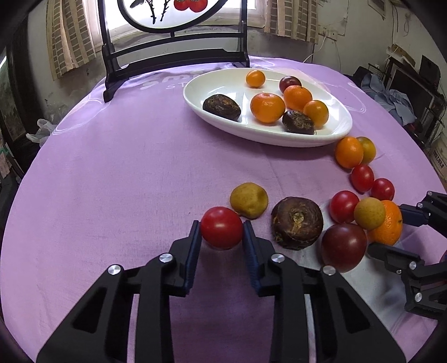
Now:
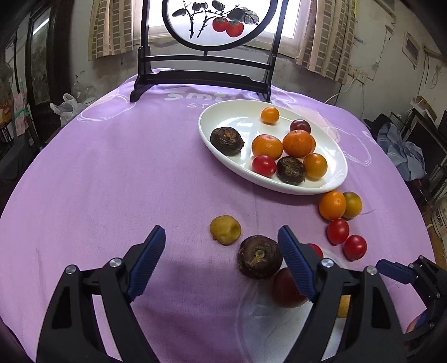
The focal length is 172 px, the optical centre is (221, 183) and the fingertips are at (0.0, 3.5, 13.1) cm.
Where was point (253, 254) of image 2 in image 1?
[291, 220]
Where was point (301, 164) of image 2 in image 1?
[306, 115]
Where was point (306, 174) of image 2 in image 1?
[314, 125]
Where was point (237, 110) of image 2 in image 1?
[221, 79]
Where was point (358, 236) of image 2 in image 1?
[383, 179]
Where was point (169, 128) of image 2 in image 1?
[152, 112]
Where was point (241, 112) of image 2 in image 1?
[225, 81]
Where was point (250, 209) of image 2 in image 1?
[267, 172]
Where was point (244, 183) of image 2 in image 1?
[251, 146]
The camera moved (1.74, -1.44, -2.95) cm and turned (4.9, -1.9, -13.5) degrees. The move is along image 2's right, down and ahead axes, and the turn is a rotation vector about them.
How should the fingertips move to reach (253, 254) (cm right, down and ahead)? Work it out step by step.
Match in image 1: (291, 220)
Lens distortion: small
Corrected for the turn = (291, 220) rotated by (-4.9, 1.9, 13.5) degrees = (287, 253)
Shift in x = 287 − 253 = 34 px
Pixels from centre = 287 − 221 = 66 px
Depth = (focal length × move right − pixels from centre × move ahead) / shift = (172 × 1.74 − 66 × (-2.95)) / 34 = (299.28 − (-194.7)) / 34 = 493.98 / 34 = 14.5 cm
Right of the camera ≈ 2.9 cm
Down from the camera ≈ 6.4 cm
Offset = (right, down, depth) − fingertips = (2.9, 6.4, 14.5) − (0.0, 3.5, 13.1) = (2.9, 2.9, 1.4) cm
Between the fingers? no
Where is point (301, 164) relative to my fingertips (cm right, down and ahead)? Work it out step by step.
Match in image 1: (306, 115)
Lens distortion: too large to triangulate
Depth ≈ 21.0 cm
Right of the camera ≈ 10.7 cm
Down from the camera ≈ -2.5 cm
Offset = (right, down, depth) − fingertips = (10.7, -2.5, 21.0) − (0.0, 3.5, 13.1) = (10.7, -6.0, 7.9) cm
Between the fingers? no
